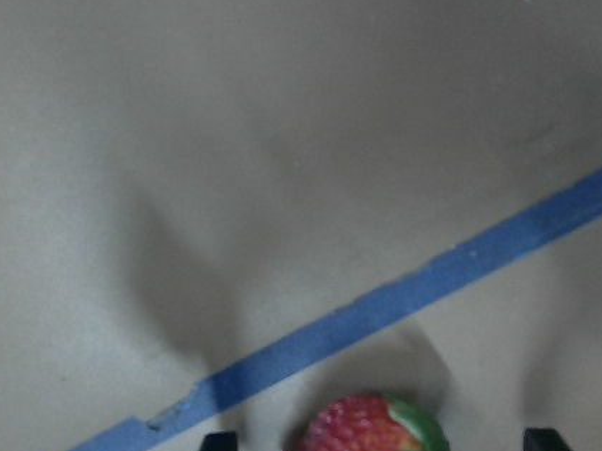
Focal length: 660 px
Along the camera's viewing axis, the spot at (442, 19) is 11.8 centimeters out.
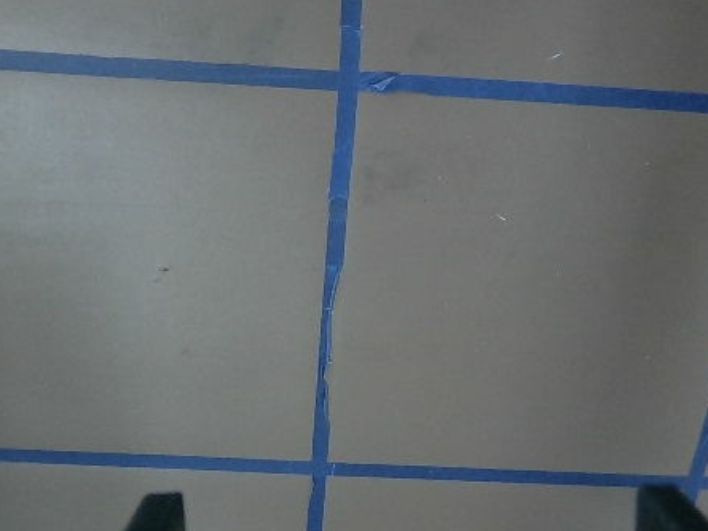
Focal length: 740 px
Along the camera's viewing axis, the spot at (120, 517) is 47.1 centimeters out.
